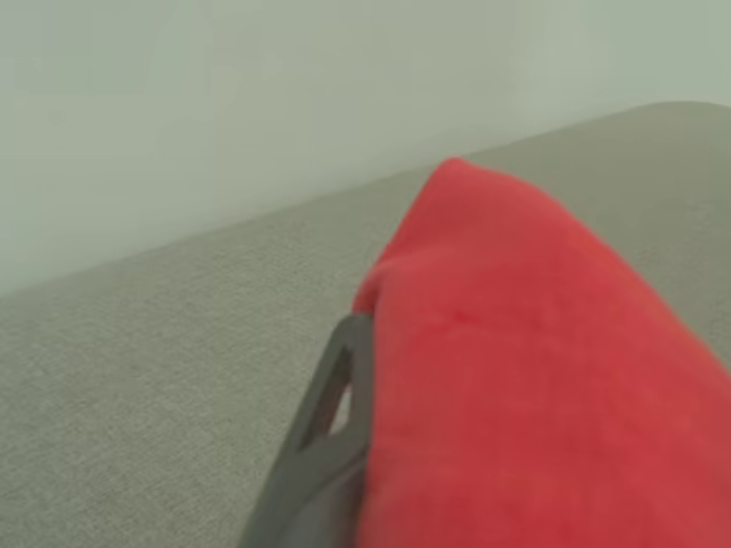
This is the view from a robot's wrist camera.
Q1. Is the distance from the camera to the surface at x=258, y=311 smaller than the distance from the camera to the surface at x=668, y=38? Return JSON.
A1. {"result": true}

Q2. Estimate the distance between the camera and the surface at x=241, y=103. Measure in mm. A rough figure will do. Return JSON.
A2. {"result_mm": 450}

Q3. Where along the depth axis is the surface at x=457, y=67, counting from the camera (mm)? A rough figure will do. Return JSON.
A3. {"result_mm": 535}

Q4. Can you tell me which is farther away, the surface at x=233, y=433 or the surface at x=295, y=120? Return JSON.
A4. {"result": "surface at x=295, y=120"}

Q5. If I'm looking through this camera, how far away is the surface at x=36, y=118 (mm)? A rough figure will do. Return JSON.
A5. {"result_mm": 384}

